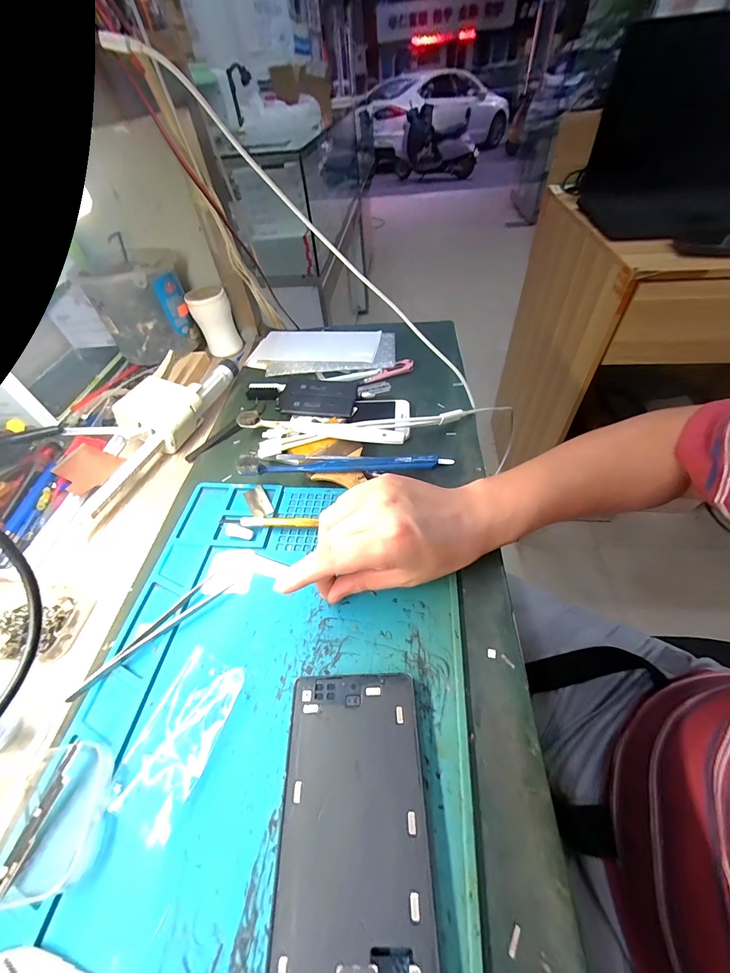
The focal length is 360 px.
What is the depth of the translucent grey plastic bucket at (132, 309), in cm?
49.4
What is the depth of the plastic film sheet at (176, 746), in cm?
21.6
